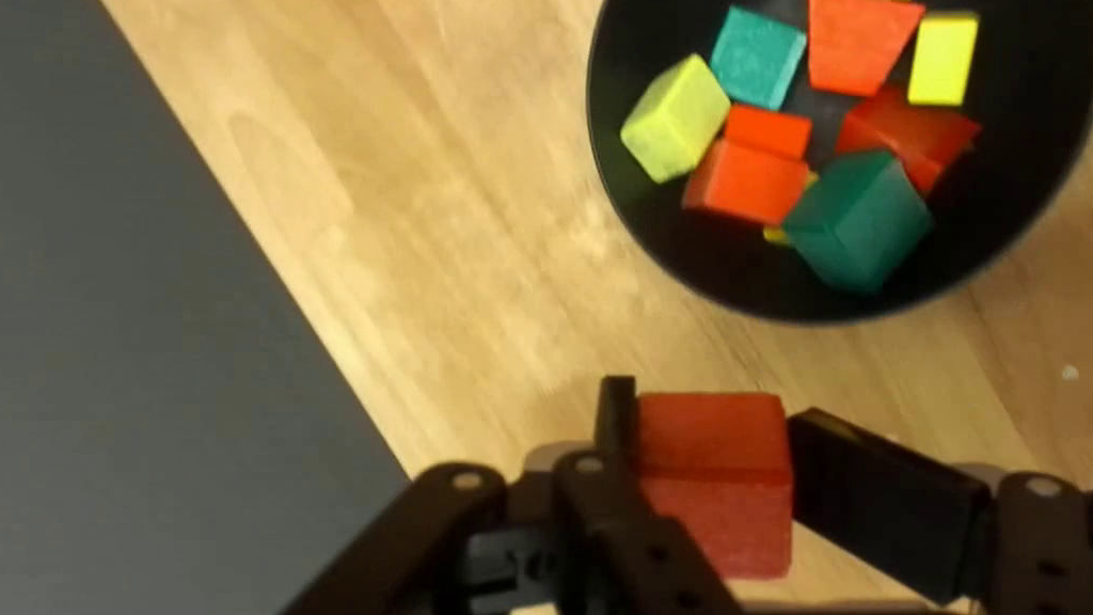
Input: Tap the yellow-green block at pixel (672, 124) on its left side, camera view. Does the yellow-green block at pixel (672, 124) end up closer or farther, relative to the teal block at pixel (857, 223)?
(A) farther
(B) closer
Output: (B)
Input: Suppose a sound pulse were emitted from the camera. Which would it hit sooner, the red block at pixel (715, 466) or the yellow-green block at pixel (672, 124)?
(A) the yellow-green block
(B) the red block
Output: (B)
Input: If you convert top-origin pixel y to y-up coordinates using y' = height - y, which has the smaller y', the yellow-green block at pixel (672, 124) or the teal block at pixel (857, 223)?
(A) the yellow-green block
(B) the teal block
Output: (B)
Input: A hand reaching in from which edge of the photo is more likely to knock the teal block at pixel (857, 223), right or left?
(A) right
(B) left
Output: (A)
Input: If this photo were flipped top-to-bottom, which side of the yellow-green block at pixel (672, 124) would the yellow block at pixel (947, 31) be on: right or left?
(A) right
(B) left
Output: (A)
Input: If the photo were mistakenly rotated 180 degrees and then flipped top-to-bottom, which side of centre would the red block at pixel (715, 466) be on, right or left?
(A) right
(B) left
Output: (B)
